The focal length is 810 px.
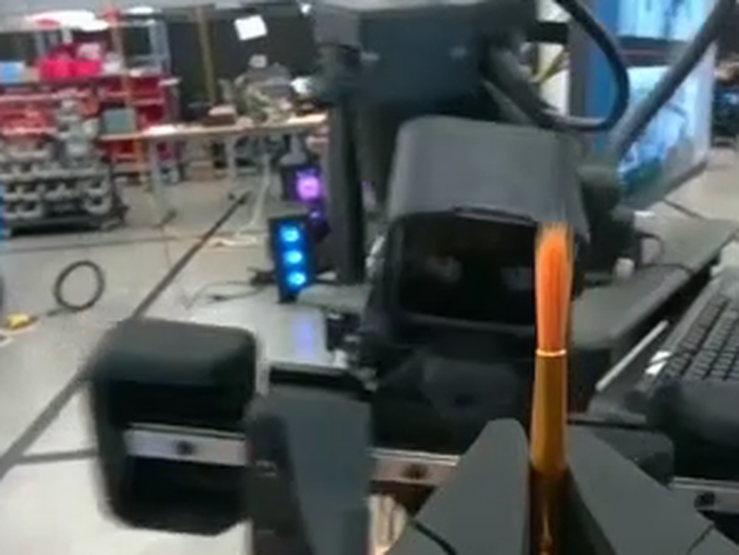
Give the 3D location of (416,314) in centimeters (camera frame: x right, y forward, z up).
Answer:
(1.3, 21.2, -1.0)

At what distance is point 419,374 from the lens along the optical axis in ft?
0.703

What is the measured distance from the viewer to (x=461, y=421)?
0.703 feet

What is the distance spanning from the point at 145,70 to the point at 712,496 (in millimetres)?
5867

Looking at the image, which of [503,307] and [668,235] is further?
[668,235]

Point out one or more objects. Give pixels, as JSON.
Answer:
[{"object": "thin orange-handled brush", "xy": [543, 362]}]

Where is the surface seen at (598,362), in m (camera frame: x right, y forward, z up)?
(0.259, 0.885, -0.095)

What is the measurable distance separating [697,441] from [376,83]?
13.6 cm

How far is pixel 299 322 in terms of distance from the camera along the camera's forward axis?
4.000 m

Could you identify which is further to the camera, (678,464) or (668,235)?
(668,235)

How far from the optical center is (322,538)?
0.179 m

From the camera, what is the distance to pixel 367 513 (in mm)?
184

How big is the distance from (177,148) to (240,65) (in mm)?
806

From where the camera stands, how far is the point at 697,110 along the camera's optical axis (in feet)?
4.005

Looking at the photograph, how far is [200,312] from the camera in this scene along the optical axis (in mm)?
4282

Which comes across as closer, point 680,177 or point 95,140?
point 680,177

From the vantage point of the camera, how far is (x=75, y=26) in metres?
5.483

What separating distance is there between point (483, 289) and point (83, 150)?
603.3 cm
